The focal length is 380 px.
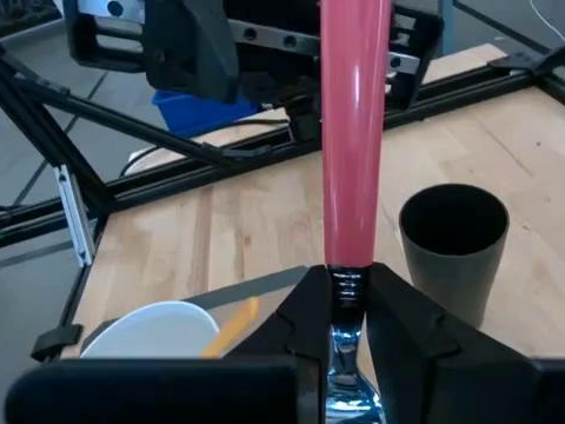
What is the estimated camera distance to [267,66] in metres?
0.203

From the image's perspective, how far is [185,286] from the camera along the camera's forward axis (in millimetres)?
485

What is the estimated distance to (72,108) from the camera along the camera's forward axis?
1.744ft

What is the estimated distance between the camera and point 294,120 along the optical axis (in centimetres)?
59.3

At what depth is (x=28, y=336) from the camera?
1669mm

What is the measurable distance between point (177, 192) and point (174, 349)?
0.310 metres

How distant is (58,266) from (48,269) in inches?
2.02

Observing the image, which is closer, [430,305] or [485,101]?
[430,305]

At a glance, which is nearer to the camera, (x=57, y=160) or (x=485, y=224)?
(x=485, y=224)

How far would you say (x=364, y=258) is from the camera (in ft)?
0.328

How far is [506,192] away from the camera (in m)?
0.441

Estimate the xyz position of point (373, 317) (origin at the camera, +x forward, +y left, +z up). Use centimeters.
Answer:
(8.6, -2.1, -2.4)

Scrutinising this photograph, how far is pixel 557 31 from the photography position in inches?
91.52

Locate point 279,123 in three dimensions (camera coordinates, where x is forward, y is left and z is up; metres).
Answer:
(0.693, 0.004, 0.160)

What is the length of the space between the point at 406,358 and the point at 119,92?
3.804 meters

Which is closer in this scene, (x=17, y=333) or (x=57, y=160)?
(x=57, y=160)

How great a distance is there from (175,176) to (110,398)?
2.106 feet

